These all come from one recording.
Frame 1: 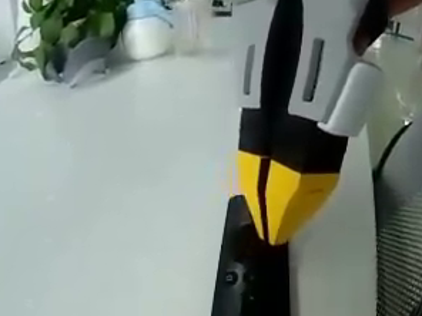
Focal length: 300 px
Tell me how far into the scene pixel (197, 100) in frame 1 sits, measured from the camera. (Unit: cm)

37.7

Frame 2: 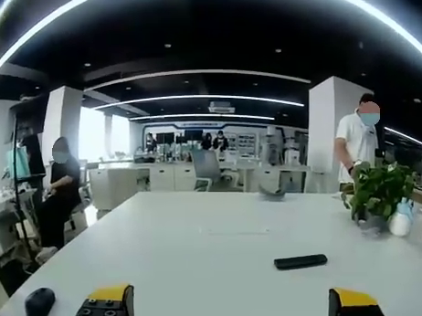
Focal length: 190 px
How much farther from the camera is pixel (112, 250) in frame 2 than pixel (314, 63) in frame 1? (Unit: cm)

34.8

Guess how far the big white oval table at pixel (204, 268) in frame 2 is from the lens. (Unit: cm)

40.0

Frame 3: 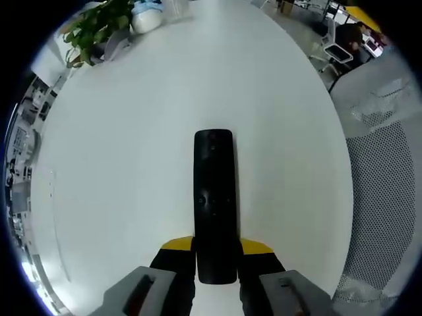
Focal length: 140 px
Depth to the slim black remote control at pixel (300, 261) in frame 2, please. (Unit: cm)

38.9

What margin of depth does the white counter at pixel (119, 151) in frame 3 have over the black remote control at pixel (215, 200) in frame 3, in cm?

3.8

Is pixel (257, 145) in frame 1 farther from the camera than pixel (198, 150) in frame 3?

yes

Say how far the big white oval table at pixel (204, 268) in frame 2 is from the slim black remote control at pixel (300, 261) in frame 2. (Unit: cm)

24.1

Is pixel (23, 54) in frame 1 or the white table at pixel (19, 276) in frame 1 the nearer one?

white table at pixel (19, 276) in frame 1

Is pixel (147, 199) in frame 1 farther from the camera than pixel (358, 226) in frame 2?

no

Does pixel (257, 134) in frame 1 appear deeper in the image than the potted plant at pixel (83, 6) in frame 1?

no

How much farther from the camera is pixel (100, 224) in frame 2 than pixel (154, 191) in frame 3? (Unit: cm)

51.5

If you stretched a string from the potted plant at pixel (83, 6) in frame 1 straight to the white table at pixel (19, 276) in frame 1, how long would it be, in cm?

59.2

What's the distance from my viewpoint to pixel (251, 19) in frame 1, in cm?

14.8

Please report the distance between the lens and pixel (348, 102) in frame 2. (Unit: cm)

244.9

